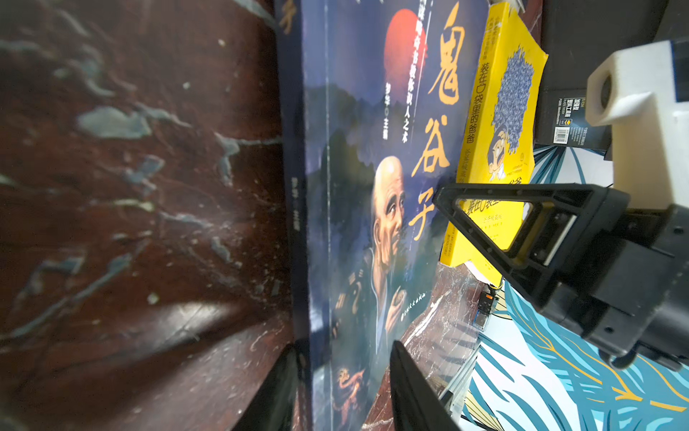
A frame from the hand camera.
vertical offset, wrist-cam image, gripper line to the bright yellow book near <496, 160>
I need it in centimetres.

2.1 up

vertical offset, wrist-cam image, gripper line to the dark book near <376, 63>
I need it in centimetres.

9.5 up

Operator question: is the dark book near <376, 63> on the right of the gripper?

yes

